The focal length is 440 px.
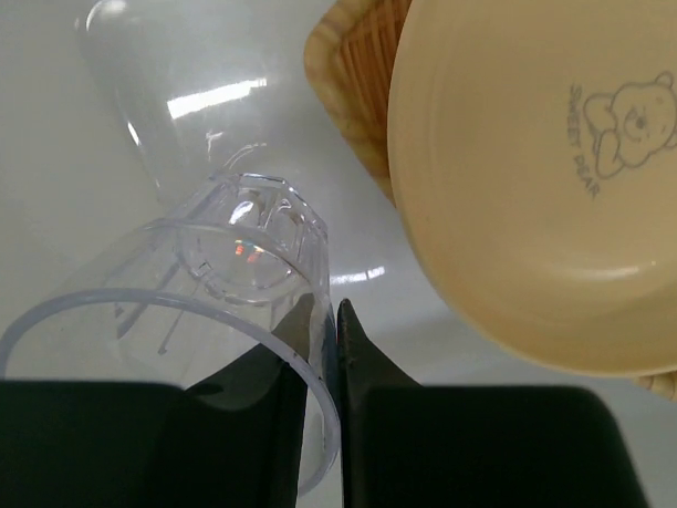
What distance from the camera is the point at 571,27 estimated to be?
0.153 meters

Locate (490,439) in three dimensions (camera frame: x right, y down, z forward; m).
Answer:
(0.011, 0.014, 0.031)

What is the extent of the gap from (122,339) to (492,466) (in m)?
0.198

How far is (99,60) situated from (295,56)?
81mm

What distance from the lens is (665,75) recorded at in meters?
0.162

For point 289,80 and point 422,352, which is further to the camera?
point 422,352

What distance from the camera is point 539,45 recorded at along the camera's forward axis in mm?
155

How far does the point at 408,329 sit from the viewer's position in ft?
0.830

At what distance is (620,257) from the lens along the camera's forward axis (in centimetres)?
18.6

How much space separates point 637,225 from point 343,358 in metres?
0.158

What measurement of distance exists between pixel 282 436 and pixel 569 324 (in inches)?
5.79

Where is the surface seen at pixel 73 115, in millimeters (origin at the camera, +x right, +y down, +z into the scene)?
(-115, -60, 188)

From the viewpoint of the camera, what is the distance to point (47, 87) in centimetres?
18.3

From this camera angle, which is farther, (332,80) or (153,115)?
(153,115)

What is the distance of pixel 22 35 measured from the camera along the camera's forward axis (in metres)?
0.174

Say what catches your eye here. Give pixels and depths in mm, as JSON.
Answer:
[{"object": "tan ribbed basket dish", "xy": [358, 75], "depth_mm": 145}]

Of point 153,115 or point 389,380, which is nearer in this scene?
point 389,380

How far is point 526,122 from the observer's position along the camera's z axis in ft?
0.547
